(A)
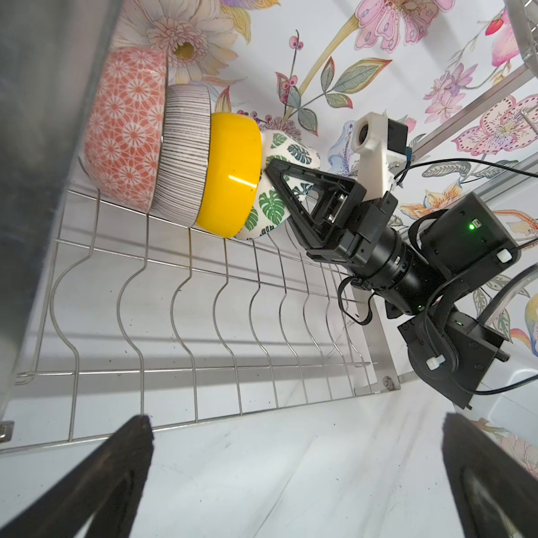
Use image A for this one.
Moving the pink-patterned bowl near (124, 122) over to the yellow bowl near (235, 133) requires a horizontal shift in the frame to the right.
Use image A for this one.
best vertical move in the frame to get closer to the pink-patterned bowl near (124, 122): up
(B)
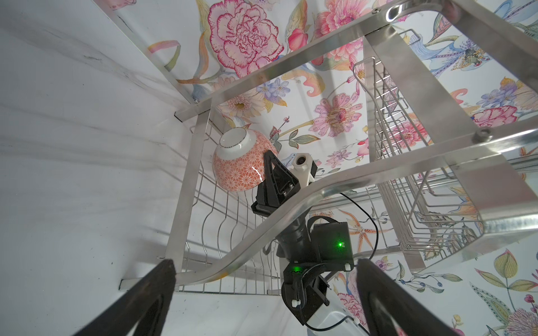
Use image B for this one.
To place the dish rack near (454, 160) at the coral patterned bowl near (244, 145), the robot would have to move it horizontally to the left in the image.
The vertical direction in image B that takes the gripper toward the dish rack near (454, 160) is up.
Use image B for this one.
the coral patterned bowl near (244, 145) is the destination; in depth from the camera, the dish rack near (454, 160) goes farther
